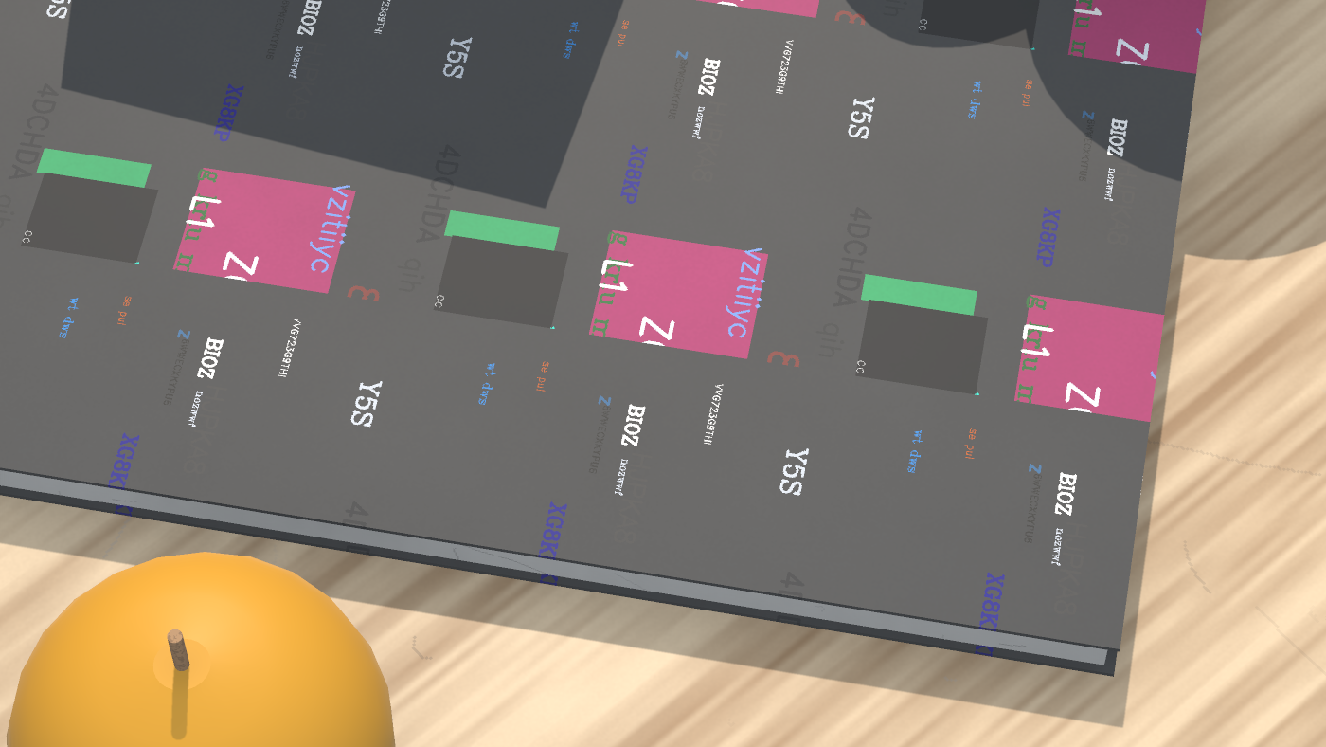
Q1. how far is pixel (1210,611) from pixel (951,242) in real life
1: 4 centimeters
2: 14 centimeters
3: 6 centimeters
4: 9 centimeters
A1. 4: 9 centimeters

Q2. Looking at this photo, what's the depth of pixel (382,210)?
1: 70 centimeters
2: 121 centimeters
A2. 1: 70 centimeters

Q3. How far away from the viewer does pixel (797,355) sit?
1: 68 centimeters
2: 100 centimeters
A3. 1: 68 centimeters

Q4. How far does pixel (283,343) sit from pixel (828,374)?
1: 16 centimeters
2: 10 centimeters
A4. 2: 10 centimeters

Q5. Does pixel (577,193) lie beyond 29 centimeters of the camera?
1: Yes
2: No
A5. 1: Yes

